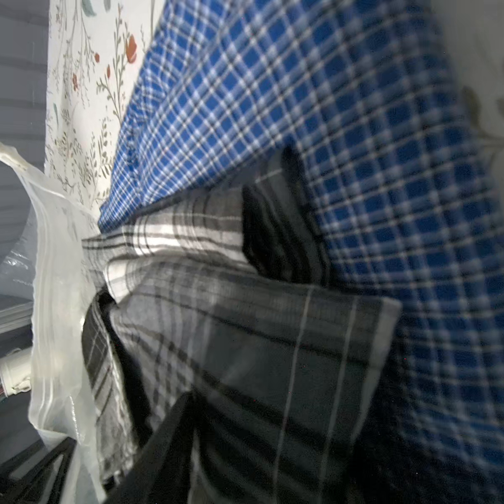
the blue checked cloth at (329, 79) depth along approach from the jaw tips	0.9 cm
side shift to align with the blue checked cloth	Right by 1.5 cm
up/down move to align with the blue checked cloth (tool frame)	Up by 9.1 cm
